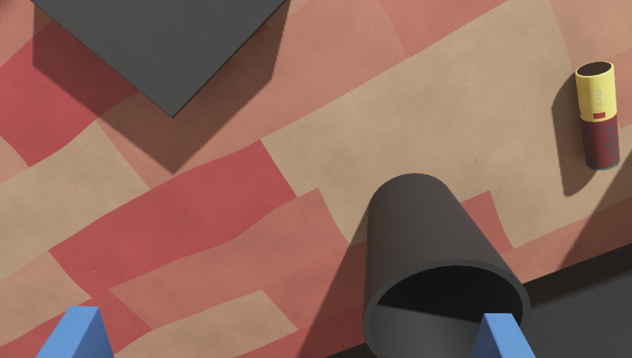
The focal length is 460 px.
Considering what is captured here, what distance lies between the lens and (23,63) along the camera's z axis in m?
0.204

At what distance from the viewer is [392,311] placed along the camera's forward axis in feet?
0.694

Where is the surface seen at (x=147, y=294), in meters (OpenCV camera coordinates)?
(-0.103, 0.070, 0.277)

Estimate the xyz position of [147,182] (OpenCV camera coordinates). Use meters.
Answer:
(-0.087, 0.002, 0.236)

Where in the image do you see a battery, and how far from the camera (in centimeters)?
(598, 115), 20.2 centimeters

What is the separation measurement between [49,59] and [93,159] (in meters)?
0.051

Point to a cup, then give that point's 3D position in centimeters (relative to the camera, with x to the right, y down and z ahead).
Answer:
[435, 297], at (5.8, 5.8, 22.2)

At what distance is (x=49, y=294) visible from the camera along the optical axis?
278mm

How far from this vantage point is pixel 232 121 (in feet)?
0.717

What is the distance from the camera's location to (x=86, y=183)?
23.7 centimetres

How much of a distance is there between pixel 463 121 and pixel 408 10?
0.197ft

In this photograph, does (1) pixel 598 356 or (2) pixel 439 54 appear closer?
(2) pixel 439 54

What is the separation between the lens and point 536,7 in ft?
0.629

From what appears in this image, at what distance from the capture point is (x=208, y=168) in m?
0.232

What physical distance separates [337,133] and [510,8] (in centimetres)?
9.2

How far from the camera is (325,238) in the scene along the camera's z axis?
0.837ft

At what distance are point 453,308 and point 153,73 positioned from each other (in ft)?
0.552

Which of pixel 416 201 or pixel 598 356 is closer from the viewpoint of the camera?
pixel 416 201

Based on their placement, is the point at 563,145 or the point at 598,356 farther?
the point at 598,356
